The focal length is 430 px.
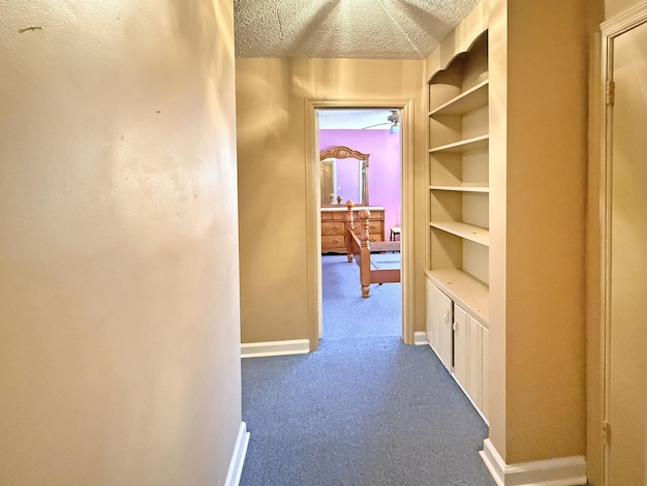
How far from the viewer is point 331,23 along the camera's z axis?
8.41 ft

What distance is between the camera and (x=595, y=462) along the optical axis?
6.01ft

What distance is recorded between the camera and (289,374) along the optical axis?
9.81ft

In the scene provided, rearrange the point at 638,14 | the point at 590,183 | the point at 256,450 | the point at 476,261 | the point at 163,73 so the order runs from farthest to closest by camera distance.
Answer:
the point at 476,261, the point at 256,450, the point at 590,183, the point at 638,14, the point at 163,73

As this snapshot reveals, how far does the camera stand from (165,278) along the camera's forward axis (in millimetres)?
1078

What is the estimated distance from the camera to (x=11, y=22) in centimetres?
52

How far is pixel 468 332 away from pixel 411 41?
196 centimetres

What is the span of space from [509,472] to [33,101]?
2104 millimetres

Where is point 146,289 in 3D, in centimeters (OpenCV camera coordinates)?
(-39, 10, 94)

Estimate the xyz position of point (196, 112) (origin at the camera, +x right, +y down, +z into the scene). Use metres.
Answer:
(-0.42, -0.43, 1.40)

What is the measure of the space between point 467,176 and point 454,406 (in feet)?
5.60

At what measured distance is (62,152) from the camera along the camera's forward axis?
2.04ft

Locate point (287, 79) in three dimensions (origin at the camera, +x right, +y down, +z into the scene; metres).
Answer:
(-0.27, -1.22, 3.18)

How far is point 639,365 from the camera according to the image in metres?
1.59

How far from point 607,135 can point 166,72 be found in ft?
5.37

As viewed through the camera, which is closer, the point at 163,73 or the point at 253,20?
the point at 163,73

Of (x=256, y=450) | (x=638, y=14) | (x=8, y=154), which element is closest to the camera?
(x=8, y=154)

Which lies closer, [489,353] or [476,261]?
[489,353]

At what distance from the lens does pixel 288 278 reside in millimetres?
3327

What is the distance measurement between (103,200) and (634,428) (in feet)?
6.44

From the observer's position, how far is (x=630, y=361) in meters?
1.63

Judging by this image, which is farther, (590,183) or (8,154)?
(590,183)

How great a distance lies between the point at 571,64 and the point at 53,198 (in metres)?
1.95
